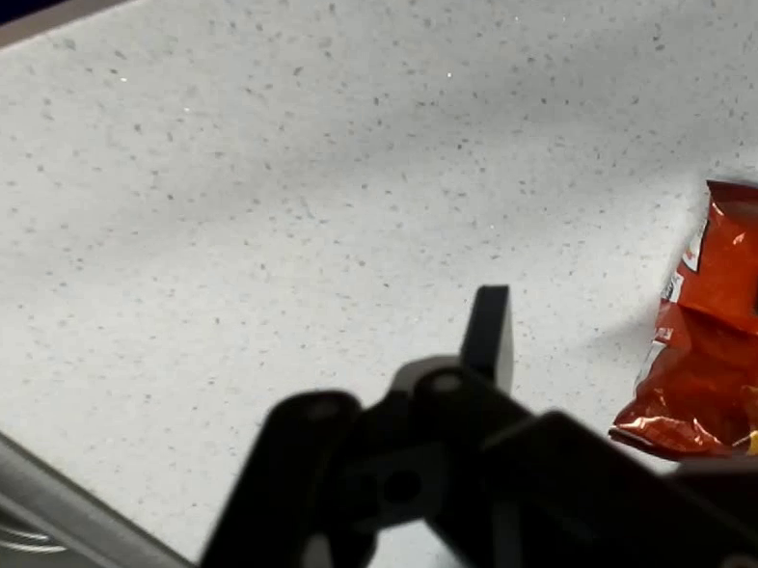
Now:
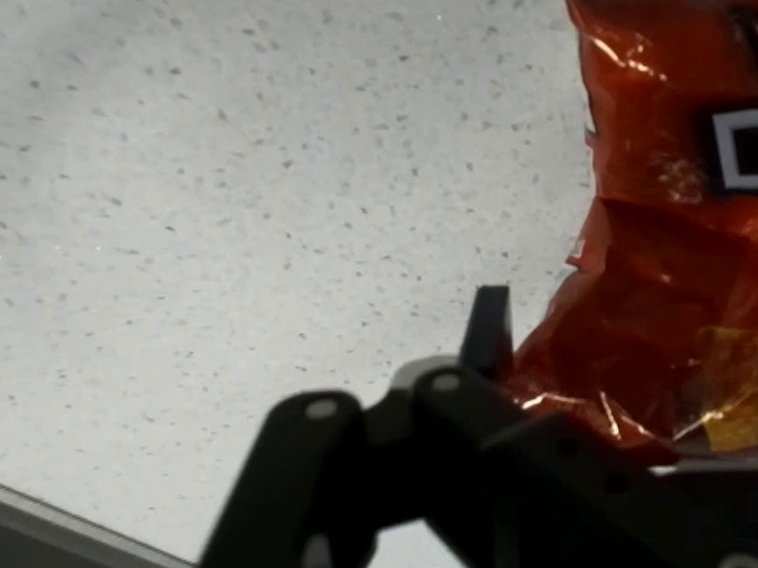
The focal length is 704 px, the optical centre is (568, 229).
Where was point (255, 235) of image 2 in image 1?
[443, 298]
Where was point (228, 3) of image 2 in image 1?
[521, 167]
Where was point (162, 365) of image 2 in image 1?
[305, 381]
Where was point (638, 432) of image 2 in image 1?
[713, 441]
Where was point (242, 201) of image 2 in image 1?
[450, 275]
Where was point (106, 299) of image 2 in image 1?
[300, 328]
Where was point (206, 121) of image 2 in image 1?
[462, 225]
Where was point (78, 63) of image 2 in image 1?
[405, 180]
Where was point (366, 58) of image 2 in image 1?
[581, 208]
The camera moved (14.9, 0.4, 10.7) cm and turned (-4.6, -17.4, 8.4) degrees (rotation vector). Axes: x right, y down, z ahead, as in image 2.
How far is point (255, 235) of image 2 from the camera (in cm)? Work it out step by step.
Match in image 1: (443, 298)
Lens distortion: small
With the camera's turn undone = (443, 298) rotated by (4.6, 17.4, -8.4) degrees = (665, 242)
Shift in x = 665 - 255 = 410 px
Pixels from centre = 665 - 568 = 97 px
Depth = (focal length · move right - pixels from centre · move ahead) / shift = (704 · 14.9 - 97 · 10.7) / 410 = (10489.6 - 1037.9) / 410 = 9451.7 / 410 = 23.1 cm
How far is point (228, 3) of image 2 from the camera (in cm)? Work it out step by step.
Match in image 1: (521, 167)
Lens distortion: small
With the camera's turn undone = (521, 167) rotated by (4.6, 17.4, -8.4) degrees = (725, 99)
Shift in x = 725 - 228 = 497 px
Pixels from centre = 725 - 568 = 157 px
Depth = (focal length · move right - pixels from centre · move ahead) / shift = (704 · 14.9 - 157 · 10.7) / 497 = (10489.6 - 1679.9) / 497 = 8809.7 / 497 = 17.7 cm
